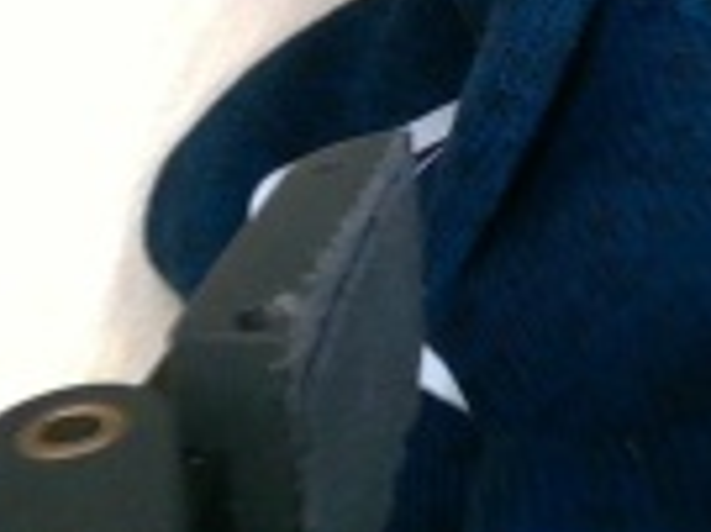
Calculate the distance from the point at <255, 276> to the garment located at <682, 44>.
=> 77 mm
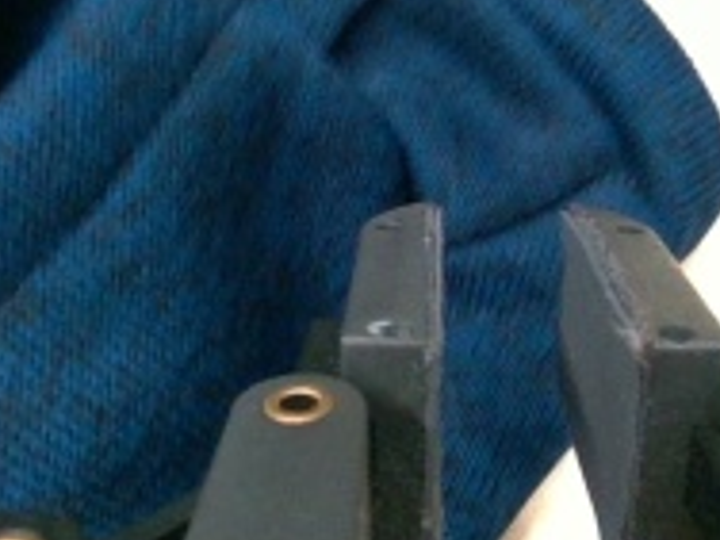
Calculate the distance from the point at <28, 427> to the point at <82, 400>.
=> 8 mm
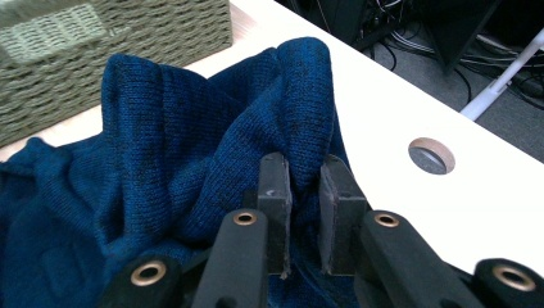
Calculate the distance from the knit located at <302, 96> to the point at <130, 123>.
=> 60 mm
